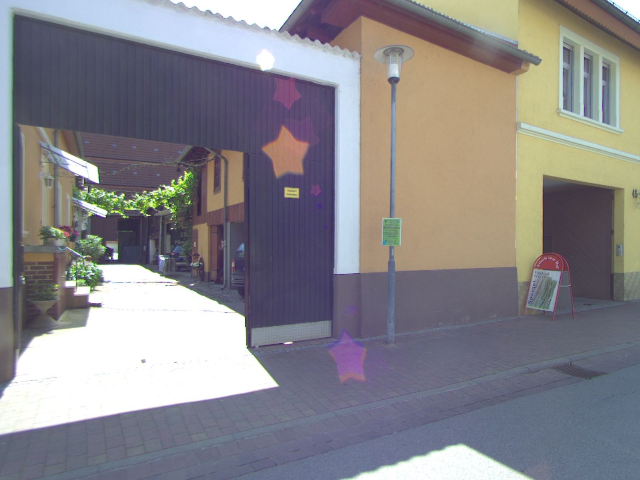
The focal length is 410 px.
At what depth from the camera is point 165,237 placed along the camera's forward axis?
29113 mm

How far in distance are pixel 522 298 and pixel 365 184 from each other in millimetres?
5058

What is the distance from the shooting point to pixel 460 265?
8.12 m

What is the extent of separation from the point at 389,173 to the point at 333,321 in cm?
249

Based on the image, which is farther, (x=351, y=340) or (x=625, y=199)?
(x=625, y=199)

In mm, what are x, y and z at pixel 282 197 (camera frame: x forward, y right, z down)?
(6381, -581, -629)

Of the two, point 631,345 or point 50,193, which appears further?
point 50,193

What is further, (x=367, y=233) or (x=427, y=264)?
(x=427, y=264)

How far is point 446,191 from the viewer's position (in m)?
7.96

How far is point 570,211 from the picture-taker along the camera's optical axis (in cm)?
1324

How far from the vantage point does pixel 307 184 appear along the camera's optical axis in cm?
653

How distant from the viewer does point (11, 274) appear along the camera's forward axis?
4.72m

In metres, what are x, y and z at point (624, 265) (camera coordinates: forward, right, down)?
(12.07, 9.24, 0.73)

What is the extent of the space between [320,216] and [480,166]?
398 cm

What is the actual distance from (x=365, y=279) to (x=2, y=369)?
4872 millimetres

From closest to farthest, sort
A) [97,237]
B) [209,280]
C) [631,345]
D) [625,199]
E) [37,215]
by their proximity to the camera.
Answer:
[631,345] < [37,215] < [625,199] < [209,280] < [97,237]

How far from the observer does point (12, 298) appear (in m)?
4.75

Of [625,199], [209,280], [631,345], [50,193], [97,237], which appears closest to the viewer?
[631,345]

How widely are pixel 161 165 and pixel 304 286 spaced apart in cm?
268

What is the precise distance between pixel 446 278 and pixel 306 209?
3249 millimetres

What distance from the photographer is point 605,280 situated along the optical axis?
12379 mm

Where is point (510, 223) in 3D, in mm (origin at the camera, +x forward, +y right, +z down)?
(9008, 4276, -366)

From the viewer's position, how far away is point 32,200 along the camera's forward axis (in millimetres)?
8914
